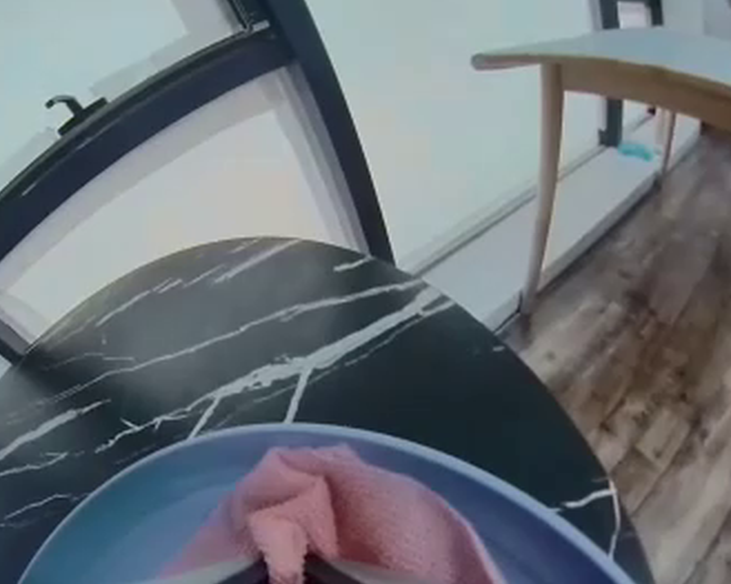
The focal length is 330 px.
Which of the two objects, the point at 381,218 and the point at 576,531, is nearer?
the point at 576,531

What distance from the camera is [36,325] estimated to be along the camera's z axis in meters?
0.56

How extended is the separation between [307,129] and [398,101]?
0.26m

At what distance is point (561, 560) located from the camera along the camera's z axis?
0.255 feet

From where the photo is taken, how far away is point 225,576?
0.208 feet

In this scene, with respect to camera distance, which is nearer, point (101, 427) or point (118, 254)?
point (101, 427)

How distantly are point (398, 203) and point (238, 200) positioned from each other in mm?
467

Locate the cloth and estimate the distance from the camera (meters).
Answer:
(345, 502), 0.094 meters

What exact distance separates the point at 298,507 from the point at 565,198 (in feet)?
5.34

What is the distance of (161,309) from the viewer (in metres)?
0.27

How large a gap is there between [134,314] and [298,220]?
0.68 m

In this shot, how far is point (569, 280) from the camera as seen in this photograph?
119.6 centimetres

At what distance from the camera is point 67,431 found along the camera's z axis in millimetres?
182

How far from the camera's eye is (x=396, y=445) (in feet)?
0.38

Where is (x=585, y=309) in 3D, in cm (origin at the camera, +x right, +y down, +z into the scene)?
(73.8, 2.7, 108.4)

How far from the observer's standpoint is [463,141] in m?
1.10

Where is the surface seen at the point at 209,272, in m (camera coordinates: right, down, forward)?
(-0.141, -0.023, 0.292)

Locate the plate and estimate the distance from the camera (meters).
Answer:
[98,540], 0.106 meters
